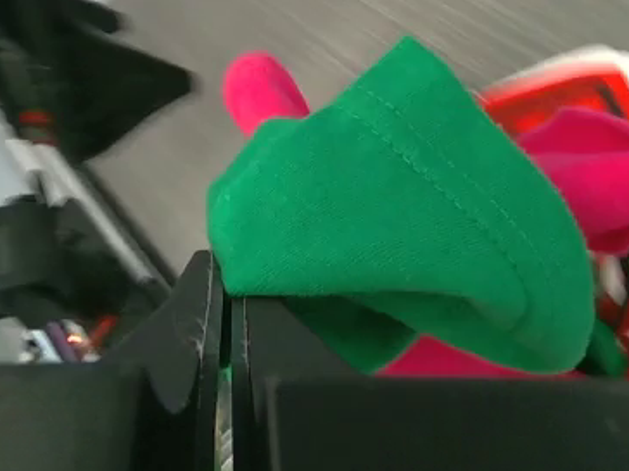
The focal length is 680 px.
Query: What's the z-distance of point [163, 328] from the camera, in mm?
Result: ~97mm
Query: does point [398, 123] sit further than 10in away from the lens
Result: no
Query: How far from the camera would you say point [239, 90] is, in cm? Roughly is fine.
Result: ~21cm
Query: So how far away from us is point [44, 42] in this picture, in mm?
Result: ~273mm
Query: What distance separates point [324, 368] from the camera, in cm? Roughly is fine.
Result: ~9cm
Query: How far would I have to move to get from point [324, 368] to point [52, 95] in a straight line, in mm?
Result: ~250mm
